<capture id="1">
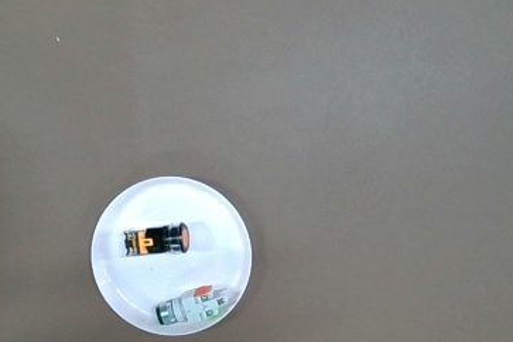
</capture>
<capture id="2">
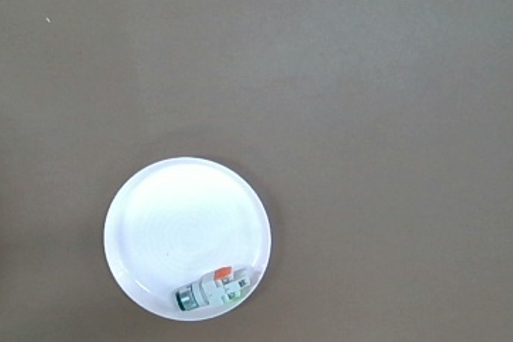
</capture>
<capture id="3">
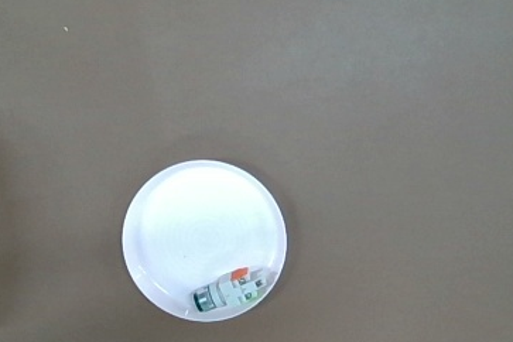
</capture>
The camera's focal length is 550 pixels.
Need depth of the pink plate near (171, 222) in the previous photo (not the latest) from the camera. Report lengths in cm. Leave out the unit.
61.4

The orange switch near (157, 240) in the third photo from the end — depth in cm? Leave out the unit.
60.3

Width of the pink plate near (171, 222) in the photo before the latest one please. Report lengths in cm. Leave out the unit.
18.6

